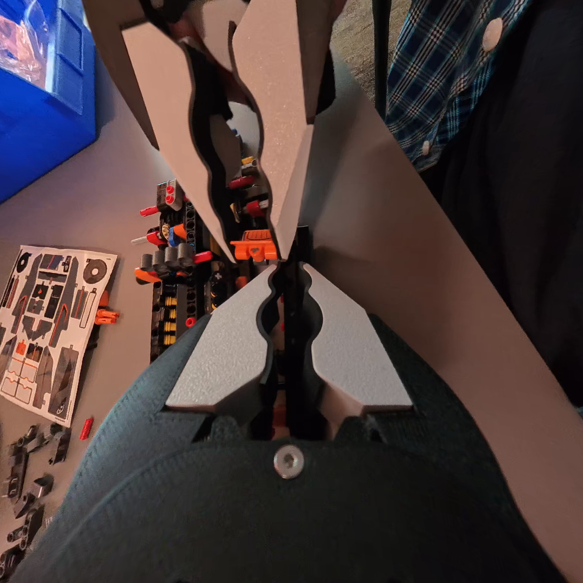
- What's the z-distance of point <359, 46> from the camera?
- 112.3 centimeters
- Has point <201, 343> got more than 4 centimeters of space between it and the camera? Reply YES or NO.
- YES
- point <493, 267> or point <8, 494> nearer to camera
- point <493, 267>
- distance camera point <16, 209>
- 31.2 centimeters
- Does point <45, 470> lie farther from the camera than point <489, 78>? Reply YES or NO.
- YES
- Straight-line distance, point <359, 46> to point <493, 267>?
- 150.5 centimeters
- How far is point <201, 343> away from point <8, 494>?
- 28.1 centimeters
